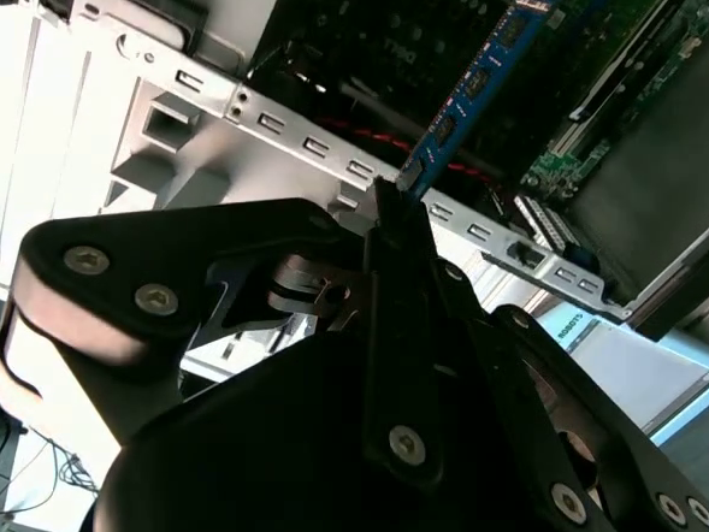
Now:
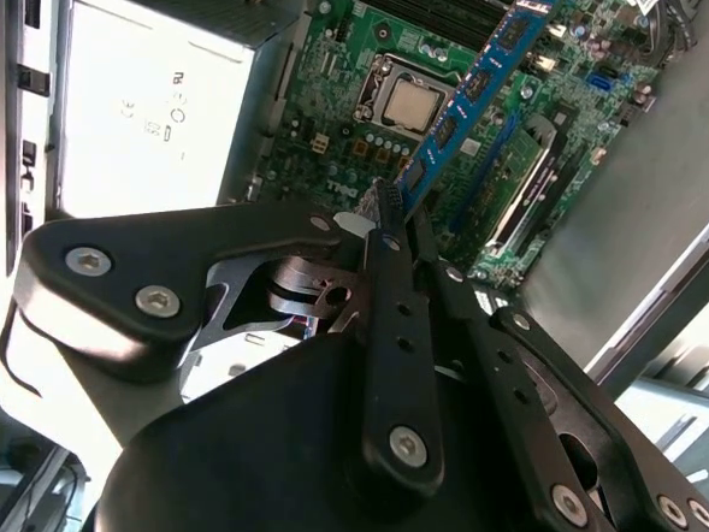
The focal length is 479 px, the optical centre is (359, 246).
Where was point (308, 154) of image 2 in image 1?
[369, 0]
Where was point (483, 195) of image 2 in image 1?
[565, 69]
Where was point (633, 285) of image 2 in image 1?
out of view
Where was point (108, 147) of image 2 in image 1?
out of view
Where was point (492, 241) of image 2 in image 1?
[579, 110]
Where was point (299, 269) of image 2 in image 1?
moved
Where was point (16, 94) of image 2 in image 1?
out of view
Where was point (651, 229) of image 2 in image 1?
out of view
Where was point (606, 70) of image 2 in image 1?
out of view
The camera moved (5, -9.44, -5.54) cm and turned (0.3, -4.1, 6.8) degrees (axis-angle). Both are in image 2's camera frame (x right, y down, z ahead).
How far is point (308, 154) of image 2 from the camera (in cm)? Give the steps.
Same point in image 1: (369, 0)
Lens distortion: small
With the camera's turn undone = (369, 0) rotated by (-0.3, 4.1, -6.8) degrees = (374, 1)
Parallax in y = 1 − 154 = -153 px
Pixels from centre = 1 − 246 = -245 px
Depth = (focal length × move down − pixels from centre × move ahead) / parallax = (479 × (-9.44) − (-245) × (-5.54)) / (-153) = (-4521.76 − 1357.3) / (-153) = -5879.06 / (-153) = 38.4 cm
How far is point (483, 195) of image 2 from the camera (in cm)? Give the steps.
Same point in image 1: (565, 69)
Lens distortion: small
With the camera's turn undone = (565, 69) rotated by (-0.3, 4.1, -6.8) degrees = (583, 40)
Parallax in y = 40 − 195 = -155 px
Pixels from centre = 40 − 246 = -206 px
Depth = (focal length × move down − pixels from centre × move ahead) / parallax = (479 × (-9.44) − (-206) × (-5.54)) / (-155) = (-4521.76 − 1141.24) / (-155) = -5663 / (-155) = 36.5 cm
